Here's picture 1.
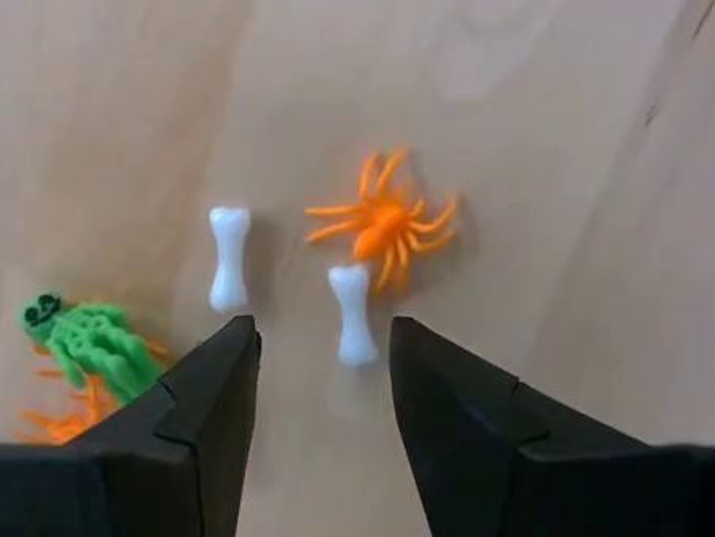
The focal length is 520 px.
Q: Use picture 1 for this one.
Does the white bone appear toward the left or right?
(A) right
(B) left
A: (B) left
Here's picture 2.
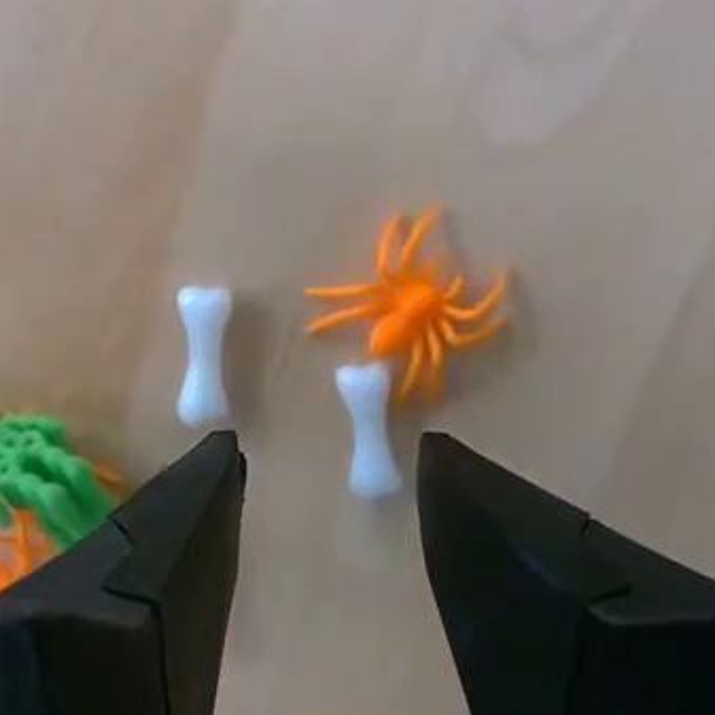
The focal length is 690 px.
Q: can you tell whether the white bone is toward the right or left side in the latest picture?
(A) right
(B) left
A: (B) left
